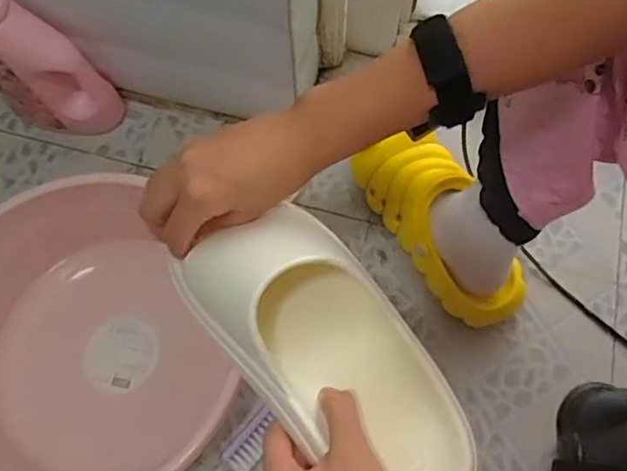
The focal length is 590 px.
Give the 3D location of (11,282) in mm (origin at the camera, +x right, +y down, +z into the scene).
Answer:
(-291, 44, 597)

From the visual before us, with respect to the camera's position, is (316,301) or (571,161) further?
(571,161)

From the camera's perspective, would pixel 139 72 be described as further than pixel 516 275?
Yes

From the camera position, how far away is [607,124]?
1.394 feet

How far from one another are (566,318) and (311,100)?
44.3cm

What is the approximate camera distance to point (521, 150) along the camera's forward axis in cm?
47.3

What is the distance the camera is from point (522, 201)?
51.0cm

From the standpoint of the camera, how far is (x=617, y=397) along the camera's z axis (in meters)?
0.567

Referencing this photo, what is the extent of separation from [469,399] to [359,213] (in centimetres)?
24.1

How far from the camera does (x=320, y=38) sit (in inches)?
28.04

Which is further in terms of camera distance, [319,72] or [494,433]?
[319,72]

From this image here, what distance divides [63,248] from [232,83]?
26.0 cm

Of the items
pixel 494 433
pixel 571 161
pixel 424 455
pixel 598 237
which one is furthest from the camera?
pixel 598 237

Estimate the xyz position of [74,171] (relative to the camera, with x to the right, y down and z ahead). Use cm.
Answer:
(-29.4, -8.2, 74.6)

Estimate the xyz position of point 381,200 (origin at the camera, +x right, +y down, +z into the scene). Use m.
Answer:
(0.079, -0.041, 0.668)

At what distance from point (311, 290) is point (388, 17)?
0.433m

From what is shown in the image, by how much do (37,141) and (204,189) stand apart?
1.599 ft

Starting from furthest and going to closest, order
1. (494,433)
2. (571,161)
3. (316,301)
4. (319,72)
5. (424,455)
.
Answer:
(319,72), (494,433), (571,161), (316,301), (424,455)

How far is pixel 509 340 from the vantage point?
2.139ft

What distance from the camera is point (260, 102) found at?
28.09 inches

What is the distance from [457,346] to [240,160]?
37.9 cm

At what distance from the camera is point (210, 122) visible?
0.764m

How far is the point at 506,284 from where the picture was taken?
623 millimetres
